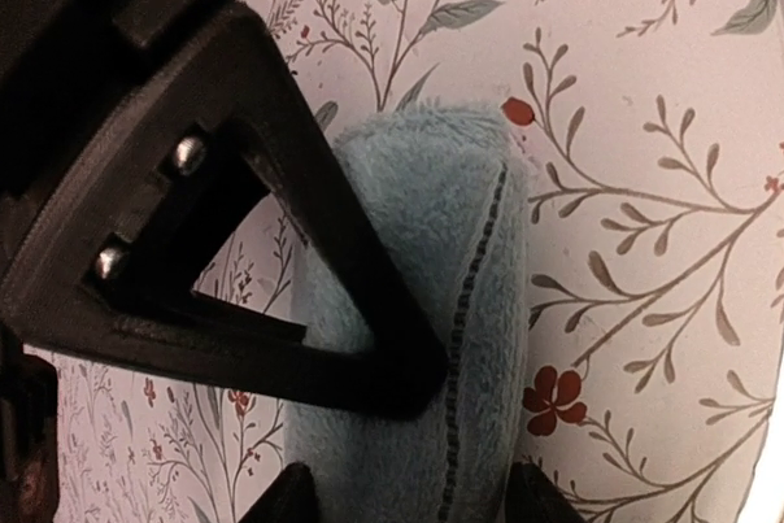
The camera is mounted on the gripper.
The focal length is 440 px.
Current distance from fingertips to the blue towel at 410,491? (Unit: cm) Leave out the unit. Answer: 0.6
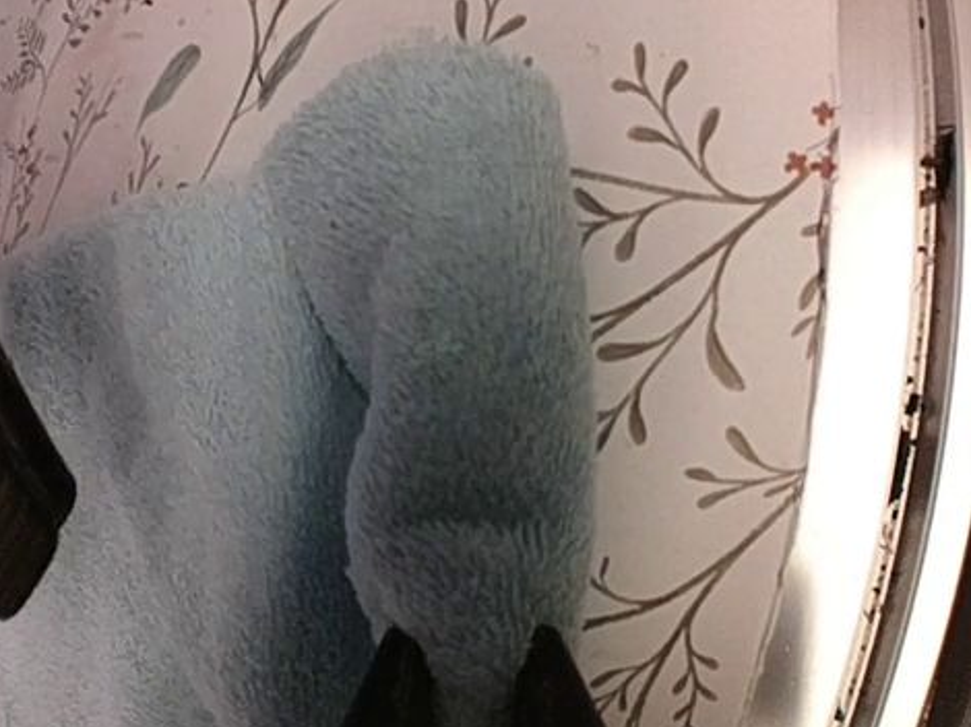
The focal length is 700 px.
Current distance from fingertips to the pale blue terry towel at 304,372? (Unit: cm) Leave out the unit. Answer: 5.6
